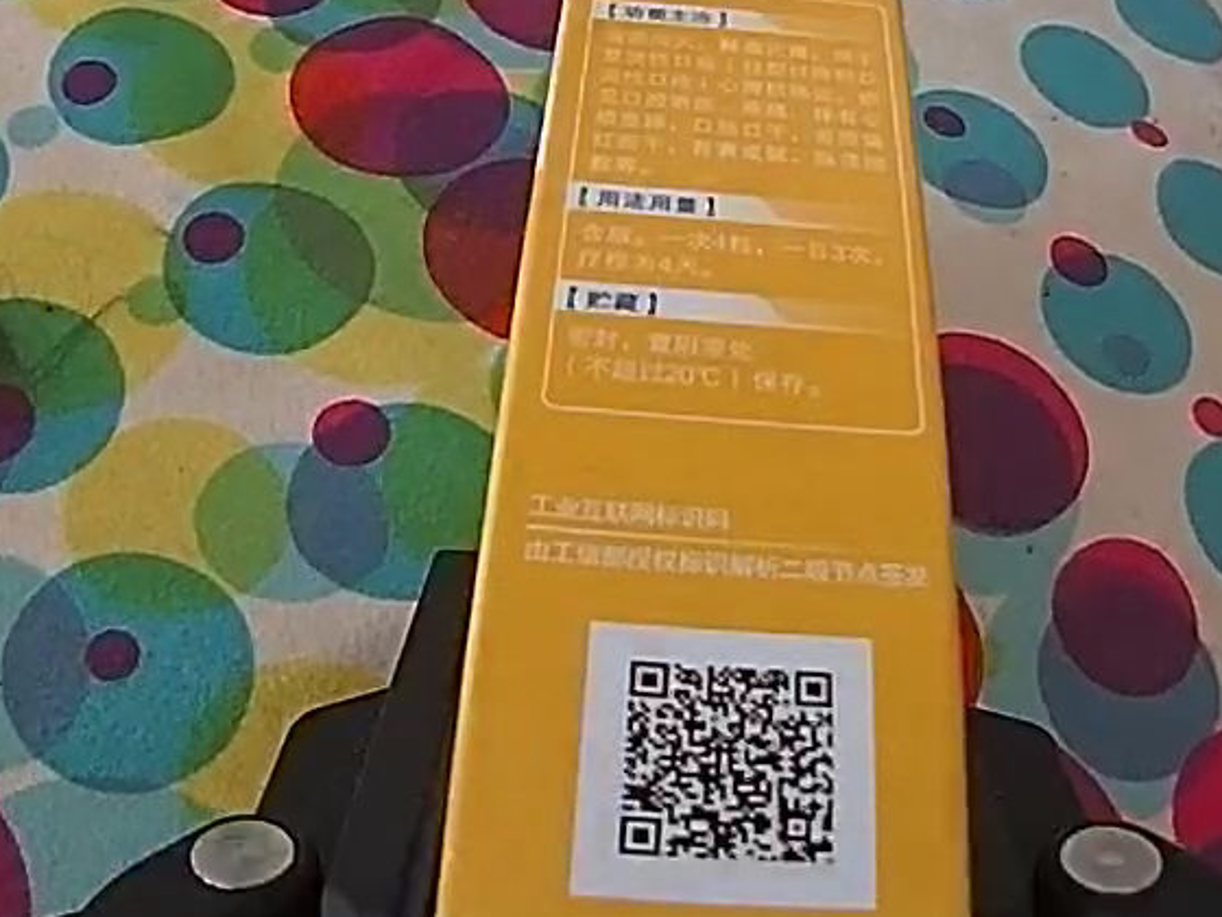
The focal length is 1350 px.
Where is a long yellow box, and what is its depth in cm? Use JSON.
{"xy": [708, 787], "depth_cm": 7.1}
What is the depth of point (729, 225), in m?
0.098
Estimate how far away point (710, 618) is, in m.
0.078
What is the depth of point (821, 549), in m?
0.081
